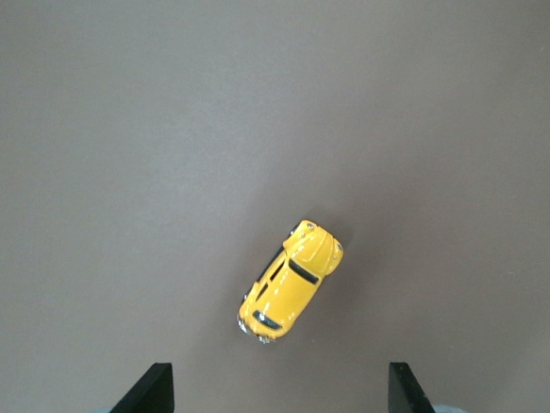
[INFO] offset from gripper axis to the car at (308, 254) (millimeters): right: 13, up: 32
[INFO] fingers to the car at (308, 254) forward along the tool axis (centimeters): 13.2
